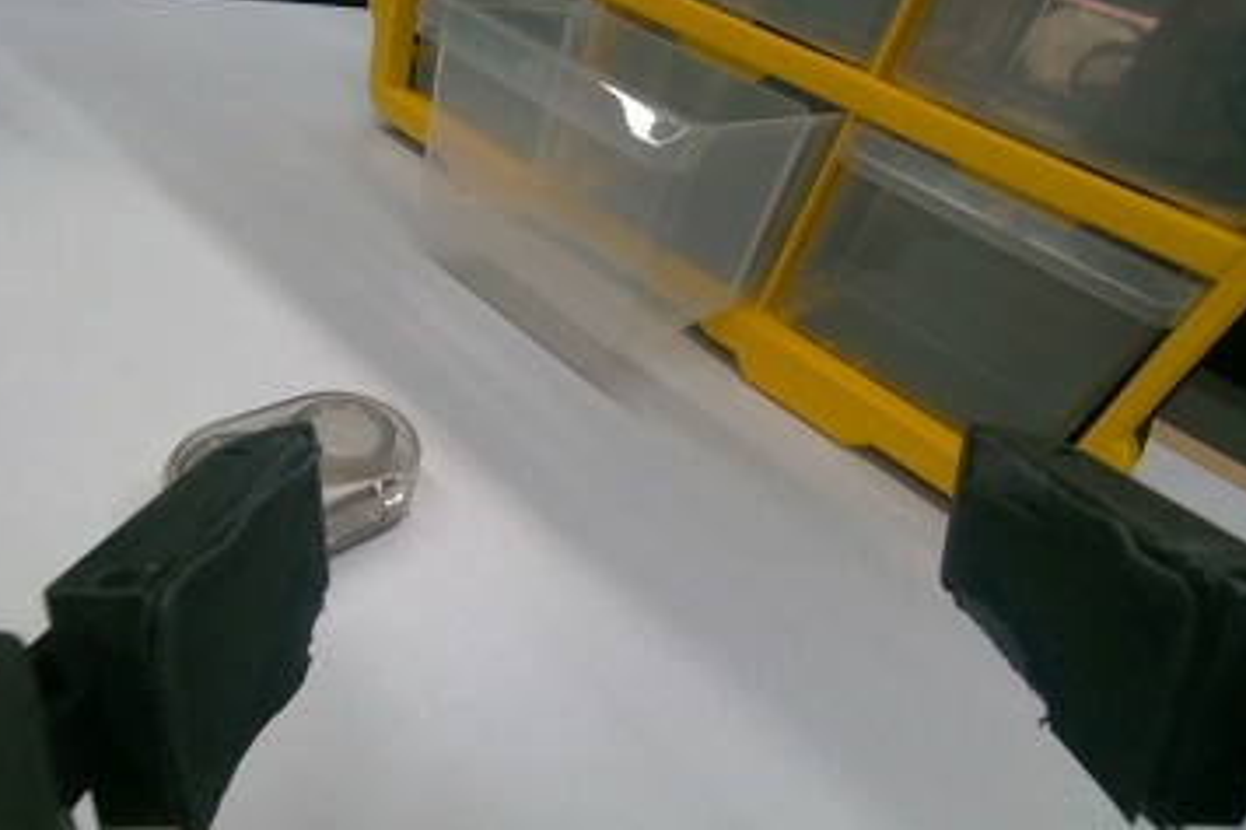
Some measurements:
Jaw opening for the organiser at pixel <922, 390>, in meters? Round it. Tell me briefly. Looks like 0.07 m.
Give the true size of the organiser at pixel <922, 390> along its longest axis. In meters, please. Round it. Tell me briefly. Maybe 0.11 m.
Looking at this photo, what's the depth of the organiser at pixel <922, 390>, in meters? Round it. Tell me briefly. Roughly 0.28 m from the viewpoint.
